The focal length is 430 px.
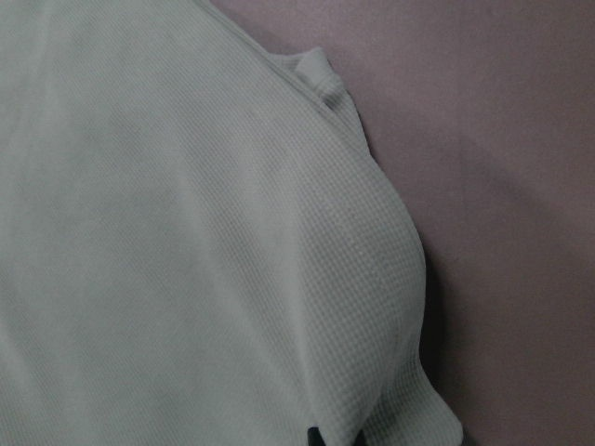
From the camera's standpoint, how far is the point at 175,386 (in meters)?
0.229

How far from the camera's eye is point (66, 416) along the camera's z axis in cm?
25.3

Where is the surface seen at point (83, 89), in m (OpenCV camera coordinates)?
(-0.140, -0.086, 0.278)

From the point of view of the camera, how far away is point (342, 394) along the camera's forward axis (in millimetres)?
152

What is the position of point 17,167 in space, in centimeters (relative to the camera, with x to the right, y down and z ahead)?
(-19.3, -3.7, 29.4)

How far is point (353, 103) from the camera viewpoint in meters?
0.219

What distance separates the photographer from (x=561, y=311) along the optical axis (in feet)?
0.594

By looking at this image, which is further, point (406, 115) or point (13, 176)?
point (13, 176)

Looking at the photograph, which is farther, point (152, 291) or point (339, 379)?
point (152, 291)

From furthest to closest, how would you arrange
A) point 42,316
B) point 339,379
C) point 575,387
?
point 42,316
point 575,387
point 339,379

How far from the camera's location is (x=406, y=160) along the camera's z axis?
20.8 cm

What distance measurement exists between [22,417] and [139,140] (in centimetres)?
18.5

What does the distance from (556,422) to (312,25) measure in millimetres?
219

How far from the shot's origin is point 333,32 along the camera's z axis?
0.225m

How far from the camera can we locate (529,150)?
0.621ft

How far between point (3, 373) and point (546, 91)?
0.349 metres

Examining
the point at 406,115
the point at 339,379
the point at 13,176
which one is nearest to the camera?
the point at 339,379

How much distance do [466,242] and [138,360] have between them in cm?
18.4

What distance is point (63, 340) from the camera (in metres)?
0.263

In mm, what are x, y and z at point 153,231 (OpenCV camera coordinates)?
(-83, 6, 245)

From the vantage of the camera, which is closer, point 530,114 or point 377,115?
point 530,114

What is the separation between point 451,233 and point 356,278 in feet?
0.203

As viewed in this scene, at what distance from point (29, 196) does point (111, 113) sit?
3.29 inches
